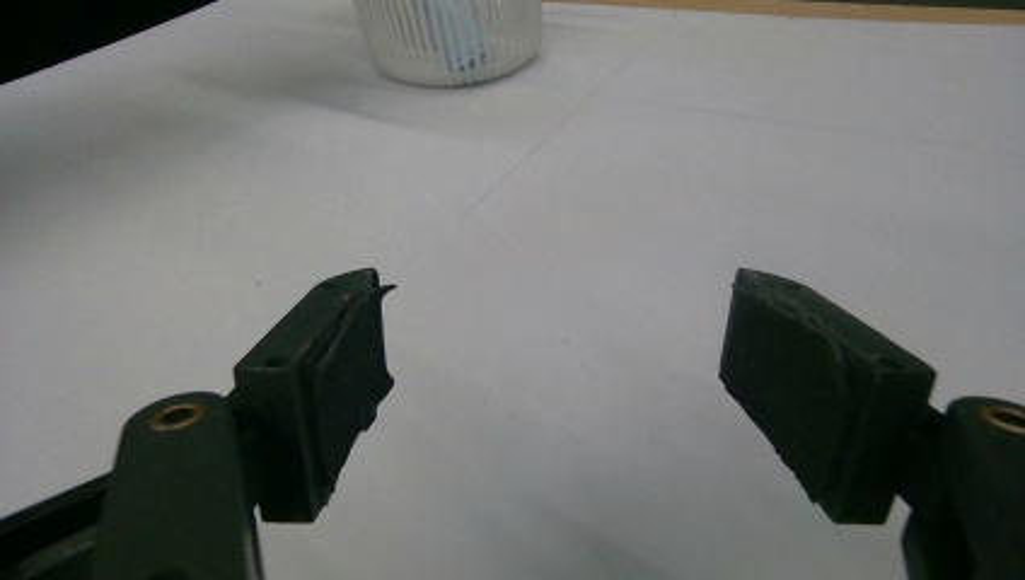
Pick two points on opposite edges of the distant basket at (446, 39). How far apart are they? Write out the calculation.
Actual size ≈ 11.3 cm
Opposite edges: (368, 44), (540, 44)
Size in pixels = 540 - 368 = 172 px
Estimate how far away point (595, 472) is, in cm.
14.8
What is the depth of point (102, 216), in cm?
27.9
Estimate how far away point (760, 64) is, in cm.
31.7
